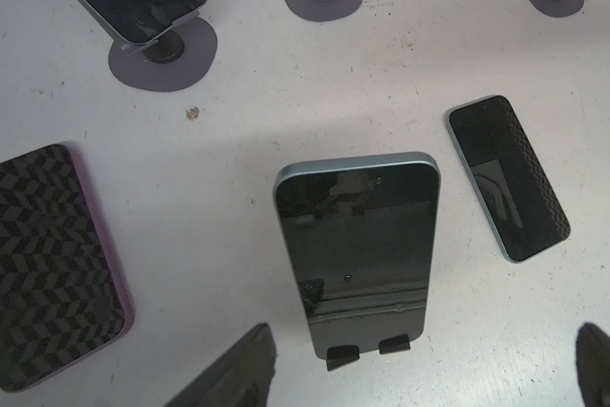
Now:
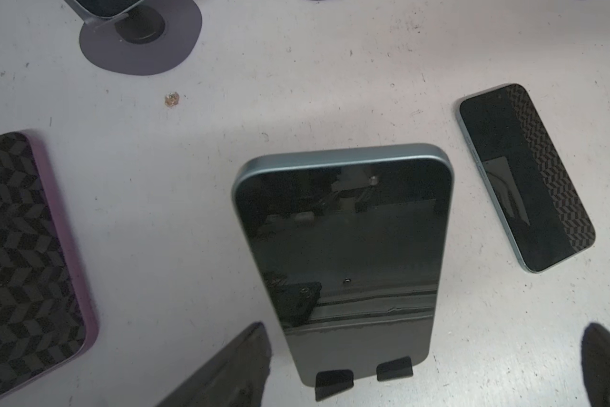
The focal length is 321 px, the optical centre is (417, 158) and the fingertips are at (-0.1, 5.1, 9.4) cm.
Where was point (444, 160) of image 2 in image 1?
[434, 166]
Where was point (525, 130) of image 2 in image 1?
[513, 136]
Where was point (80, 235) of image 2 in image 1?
[115, 234]
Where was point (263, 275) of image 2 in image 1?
[291, 263]
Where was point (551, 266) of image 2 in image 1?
[531, 257]
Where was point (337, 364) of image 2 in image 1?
[344, 342]
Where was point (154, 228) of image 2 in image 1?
[180, 227]
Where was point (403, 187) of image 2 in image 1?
[398, 191]
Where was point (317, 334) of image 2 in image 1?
[323, 325]
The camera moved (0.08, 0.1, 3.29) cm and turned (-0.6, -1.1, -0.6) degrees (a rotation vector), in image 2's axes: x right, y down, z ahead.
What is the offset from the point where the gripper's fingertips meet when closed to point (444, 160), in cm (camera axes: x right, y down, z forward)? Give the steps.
Same point in image 1: (434, 166)
Lens distortion: small
Corrected for the turn = (434, 166) rotated by (0.6, 1.1, 0.6) degrees = (440, 163)
Parallax in x = 440 - 444 = -4 px, too small to triangulate
Estimated depth ≈ 10.6 cm
Right of the camera = (x - centre x) · depth / focal length = (444 - 417) · 10.6 / 321 = 0.9 cm
Down from the camera = (y - centre y) · depth / focal length = (160 - 158) · 10.6 / 321 = 0.1 cm
Offset = (right, down, depth) - fingertips = (0.9, 0.1, 10.6) - (-0.1, 5.1, 9.4) = (1.0, -5.0, 1.2) cm
Between the fingers? no
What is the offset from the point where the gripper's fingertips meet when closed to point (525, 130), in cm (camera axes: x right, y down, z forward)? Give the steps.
Same point in image 1: (513, 136)
Lens distortion: small
Corrected for the turn = (513, 136) rotated by (0.6, 1.1, 0.6) degrees = (520, 134)
Parallax in x = 520 - 525 = -5 px, too small to triangulate
Estimated depth ≈ 28.2 cm
Right of the camera ≈ 9.4 cm
Down from the camera ≈ -2.3 cm
Offset = (right, down, depth) - fingertips = (9.4, -2.3, 28.2) - (-0.1, 5.1, 9.4) = (9.5, -7.4, 18.8) cm
Between the fingers? no
